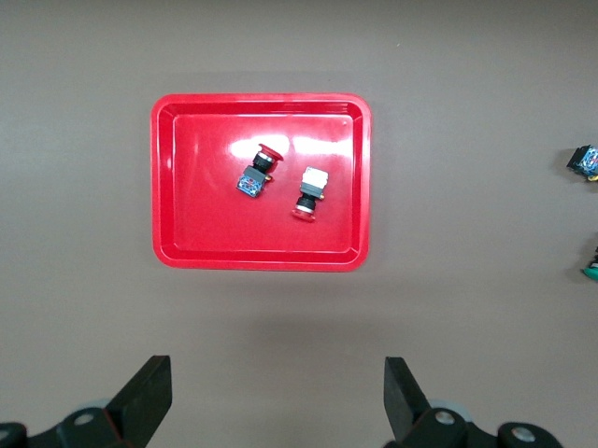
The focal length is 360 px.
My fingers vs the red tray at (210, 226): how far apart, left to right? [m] Left by 0.136 m
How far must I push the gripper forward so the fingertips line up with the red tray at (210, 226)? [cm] Approximately 42.0 cm
